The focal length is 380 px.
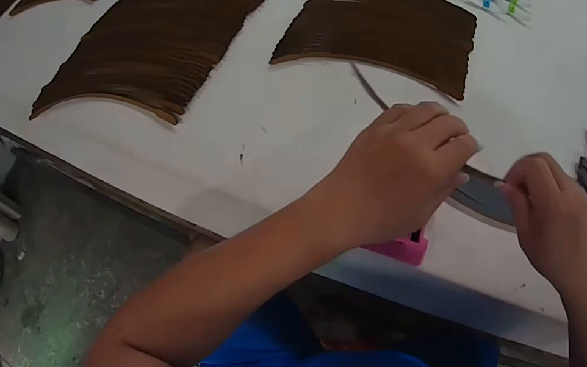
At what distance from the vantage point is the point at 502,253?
422 mm

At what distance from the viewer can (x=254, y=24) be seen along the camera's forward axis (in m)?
0.579

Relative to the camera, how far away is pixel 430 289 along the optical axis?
1.408ft

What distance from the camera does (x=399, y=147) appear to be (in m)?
0.281

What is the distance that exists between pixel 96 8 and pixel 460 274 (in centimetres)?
81.4

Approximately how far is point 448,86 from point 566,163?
0.233 meters

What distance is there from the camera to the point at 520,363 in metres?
0.764

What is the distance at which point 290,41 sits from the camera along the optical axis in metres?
0.557

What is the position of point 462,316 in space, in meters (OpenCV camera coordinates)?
(0.221, 0.175, 0.434)

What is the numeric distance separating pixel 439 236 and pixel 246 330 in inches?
12.92

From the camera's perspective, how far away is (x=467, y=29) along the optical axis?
580mm

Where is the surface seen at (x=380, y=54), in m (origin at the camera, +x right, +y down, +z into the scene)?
(0.131, -0.199, 0.539)

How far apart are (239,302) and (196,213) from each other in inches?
8.96

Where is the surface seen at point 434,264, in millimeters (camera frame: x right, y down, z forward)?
(172, 99, 426)

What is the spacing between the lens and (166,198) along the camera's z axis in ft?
1.651

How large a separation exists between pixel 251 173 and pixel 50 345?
1096 millimetres

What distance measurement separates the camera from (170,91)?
0.513m
